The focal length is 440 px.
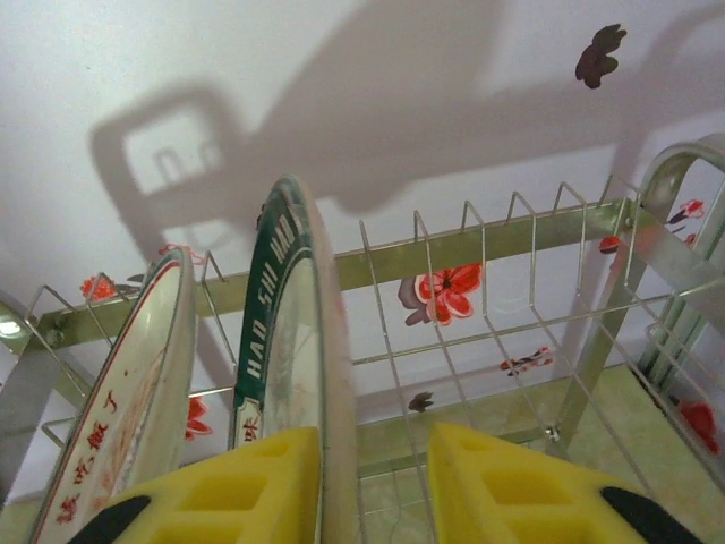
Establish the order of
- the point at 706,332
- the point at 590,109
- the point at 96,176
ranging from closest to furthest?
the point at 96,176 < the point at 590,109 < the point at 706,332

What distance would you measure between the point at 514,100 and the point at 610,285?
0.497 feet

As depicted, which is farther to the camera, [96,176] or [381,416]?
[381,416]

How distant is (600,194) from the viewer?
0.40m

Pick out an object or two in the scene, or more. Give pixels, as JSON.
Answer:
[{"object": "rack", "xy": [511, 328]}]

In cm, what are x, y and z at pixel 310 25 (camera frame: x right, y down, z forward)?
(-3.4, -15.4, 27.2)

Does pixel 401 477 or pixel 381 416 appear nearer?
pixel 401 477

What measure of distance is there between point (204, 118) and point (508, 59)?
213 millimetres

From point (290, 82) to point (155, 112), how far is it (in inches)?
3.60

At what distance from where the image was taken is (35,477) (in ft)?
1.72

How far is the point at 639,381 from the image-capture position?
0.57m

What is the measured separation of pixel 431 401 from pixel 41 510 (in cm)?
42.8

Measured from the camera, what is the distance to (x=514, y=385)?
569mm

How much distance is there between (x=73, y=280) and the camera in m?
0.36

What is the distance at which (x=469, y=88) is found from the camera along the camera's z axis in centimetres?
31.4

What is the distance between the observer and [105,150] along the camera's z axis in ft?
0.98

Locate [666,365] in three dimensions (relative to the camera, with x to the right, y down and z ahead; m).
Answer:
(0.382, 0.117, 0.554)

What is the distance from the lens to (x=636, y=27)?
0.998ft
